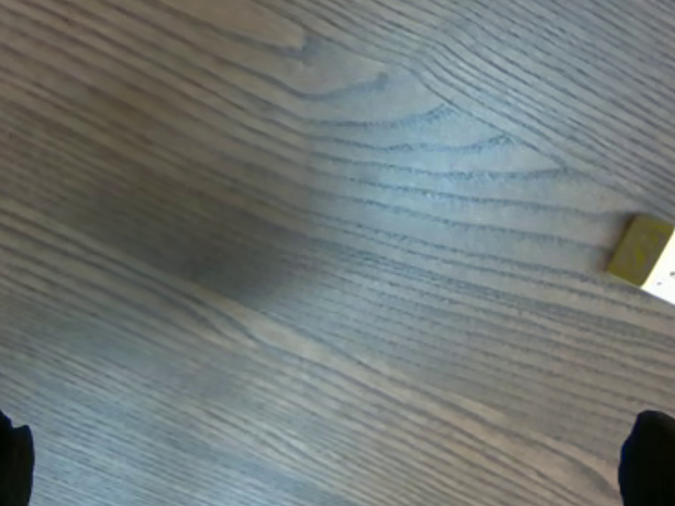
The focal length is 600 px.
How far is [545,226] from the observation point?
0.283m

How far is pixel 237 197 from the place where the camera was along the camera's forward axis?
264 mm

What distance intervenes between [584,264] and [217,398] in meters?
0.186

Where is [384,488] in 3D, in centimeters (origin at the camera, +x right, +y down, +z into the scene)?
(2.3, 11.8, 30.4)

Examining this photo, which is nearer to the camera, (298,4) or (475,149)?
(298,4)

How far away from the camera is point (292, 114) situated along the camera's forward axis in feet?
0.849

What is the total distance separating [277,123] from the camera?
0.850 ft

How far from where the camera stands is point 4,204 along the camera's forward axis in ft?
0.829

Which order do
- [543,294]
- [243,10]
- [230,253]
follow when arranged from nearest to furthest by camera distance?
[243,10]
[230,253]
[543,294]

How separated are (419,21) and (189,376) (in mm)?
192

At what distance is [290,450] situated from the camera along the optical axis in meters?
0.294

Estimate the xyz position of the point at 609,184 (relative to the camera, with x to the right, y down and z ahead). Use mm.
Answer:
(126, -32, 282)

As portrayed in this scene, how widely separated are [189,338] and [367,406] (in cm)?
9.2

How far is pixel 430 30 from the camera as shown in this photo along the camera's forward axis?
0.258 meters

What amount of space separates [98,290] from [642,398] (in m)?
0.271

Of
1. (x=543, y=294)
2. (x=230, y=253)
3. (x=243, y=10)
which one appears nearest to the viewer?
(x=243, y=10)

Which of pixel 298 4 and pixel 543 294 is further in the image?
pixel 543 294

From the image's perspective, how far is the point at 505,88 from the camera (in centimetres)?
26.7

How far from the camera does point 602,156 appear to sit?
0.279 meters

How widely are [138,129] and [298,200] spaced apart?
7.6 cm

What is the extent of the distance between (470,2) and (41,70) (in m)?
0.186

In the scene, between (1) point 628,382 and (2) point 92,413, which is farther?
(1) point 628,382

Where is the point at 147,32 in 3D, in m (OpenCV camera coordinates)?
(-0.080, -0.093, 0.244)
